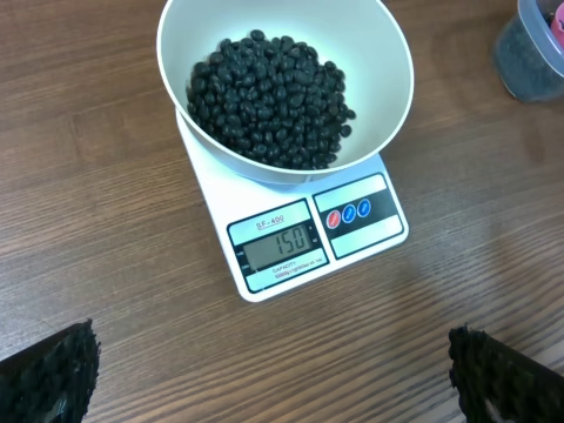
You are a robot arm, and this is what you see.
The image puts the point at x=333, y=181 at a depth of 31.1 cm.
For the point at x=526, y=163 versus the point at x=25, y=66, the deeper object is the point at x=526, y=163.
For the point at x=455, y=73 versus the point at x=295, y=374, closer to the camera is the point at x=295, y=374.
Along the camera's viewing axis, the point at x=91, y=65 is 32.5 cm out.
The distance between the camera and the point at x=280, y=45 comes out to 30.8 cm.
